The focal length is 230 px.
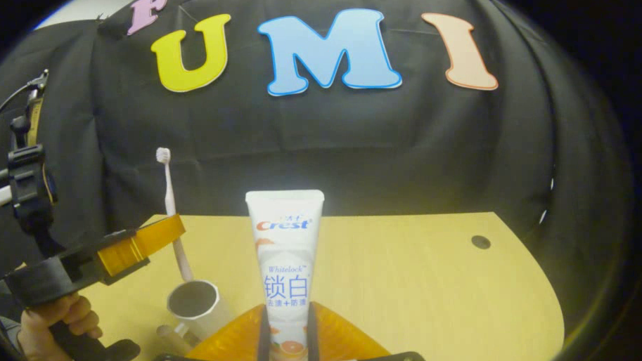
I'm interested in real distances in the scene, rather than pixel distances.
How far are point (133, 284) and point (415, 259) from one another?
0.622 meters

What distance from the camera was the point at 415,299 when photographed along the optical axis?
307 millimetres

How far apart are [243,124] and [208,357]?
0.641m

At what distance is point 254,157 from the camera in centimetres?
64.1

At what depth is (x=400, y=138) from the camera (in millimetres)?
565

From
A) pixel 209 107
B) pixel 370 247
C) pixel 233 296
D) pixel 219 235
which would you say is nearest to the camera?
pixel 233 296

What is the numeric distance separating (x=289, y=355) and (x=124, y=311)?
0.410 meters

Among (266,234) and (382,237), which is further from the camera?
(382,237)

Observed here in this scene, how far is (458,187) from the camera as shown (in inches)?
22.69

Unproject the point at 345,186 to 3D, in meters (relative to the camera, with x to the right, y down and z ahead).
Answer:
(0.069, 0.018, 0.632)

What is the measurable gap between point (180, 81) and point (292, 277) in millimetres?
766

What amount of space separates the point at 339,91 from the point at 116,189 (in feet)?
3.161

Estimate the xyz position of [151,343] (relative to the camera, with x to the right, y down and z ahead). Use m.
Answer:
(-0.263, 0.291, 0.188)

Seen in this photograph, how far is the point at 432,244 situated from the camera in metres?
0.454

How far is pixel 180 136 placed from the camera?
628mm

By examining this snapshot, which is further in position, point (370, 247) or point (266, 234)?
point (370, 247)

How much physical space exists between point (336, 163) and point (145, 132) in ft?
2.202

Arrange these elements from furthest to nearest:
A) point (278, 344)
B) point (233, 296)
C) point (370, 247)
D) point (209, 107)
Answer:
point (209, 107), point (370, 247), point (233, 296), point (278, 344)

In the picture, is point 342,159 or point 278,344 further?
point 342,159

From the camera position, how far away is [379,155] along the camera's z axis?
0.590 meters

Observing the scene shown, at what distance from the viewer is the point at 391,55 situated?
19.36 inches

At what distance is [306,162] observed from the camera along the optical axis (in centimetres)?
62.7

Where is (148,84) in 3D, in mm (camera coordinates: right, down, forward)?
(-578, -422, 558)
